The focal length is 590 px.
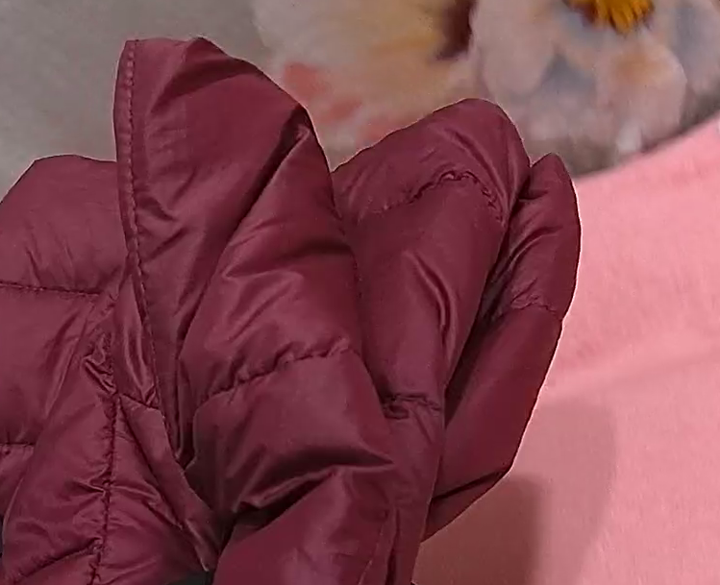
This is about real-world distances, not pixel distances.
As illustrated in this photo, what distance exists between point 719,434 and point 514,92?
28.4 cm

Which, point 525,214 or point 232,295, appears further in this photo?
point 525,214

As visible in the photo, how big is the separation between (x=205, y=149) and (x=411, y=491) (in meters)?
0.070

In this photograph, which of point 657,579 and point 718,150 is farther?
point 718,150

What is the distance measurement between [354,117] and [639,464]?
0.309 meters

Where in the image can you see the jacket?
[279,355]

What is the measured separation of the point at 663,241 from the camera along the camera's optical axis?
35.9 centimetres

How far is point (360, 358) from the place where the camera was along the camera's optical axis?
0.293 ft

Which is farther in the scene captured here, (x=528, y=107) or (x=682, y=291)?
(x=528, y=107)

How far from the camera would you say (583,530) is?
0.239m

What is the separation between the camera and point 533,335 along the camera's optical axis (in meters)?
0.119

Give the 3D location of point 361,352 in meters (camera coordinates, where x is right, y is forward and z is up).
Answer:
(0.000, 0.091, -0.009)

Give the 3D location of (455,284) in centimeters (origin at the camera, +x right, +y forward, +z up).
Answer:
(1.7, 10.4, 0.2)

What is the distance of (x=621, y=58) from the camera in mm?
397

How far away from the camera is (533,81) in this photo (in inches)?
16.31

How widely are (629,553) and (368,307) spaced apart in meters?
0.191

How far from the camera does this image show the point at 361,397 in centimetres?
8.3

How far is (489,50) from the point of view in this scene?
0.398m
